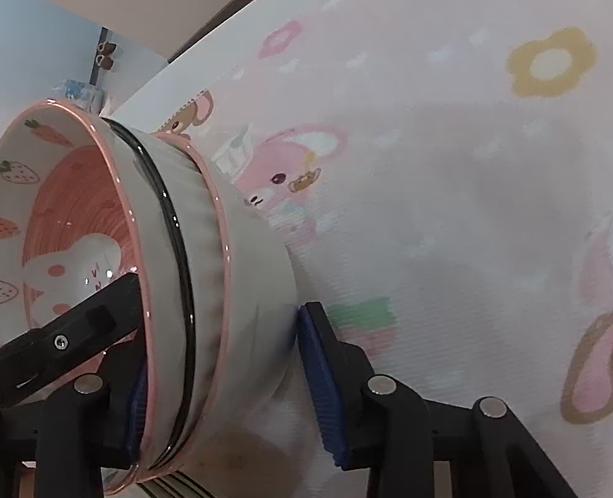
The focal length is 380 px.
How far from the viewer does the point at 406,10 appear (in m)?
0.133

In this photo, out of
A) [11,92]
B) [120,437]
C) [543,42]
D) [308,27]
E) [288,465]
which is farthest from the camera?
[11,92]

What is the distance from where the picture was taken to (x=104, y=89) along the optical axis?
8.074 ft

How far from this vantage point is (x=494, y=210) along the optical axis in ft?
0.348

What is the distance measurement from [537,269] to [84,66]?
339.2 centimetres

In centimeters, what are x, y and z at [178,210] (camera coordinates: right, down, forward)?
(-2.8, -0.8, 8.2)

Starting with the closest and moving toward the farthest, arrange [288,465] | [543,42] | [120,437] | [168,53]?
[120,437]
[543,42]
[288,465]
[168,53]

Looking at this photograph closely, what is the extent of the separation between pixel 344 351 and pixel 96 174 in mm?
104

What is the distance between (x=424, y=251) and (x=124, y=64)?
284.9 centimetres

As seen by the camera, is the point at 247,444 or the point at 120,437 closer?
the point at 120,437

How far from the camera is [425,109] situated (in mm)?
125

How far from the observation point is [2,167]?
10.3cm

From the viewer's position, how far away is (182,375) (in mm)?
78

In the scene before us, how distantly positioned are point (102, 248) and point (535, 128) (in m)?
0.168

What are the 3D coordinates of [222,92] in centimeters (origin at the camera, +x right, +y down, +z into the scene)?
(-4.6, -8.9, 20.1)

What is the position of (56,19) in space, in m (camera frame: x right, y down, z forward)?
(-2.048, -1.942, 2.284)

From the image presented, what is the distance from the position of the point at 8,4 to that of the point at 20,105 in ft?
3.394

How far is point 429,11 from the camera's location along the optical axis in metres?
0.127

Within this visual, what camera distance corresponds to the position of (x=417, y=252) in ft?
0.393

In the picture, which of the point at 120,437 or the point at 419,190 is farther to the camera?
the point at 419,190

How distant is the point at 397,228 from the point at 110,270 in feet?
0.381

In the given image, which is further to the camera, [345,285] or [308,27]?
[308,27]

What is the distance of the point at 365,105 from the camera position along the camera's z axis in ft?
0.461
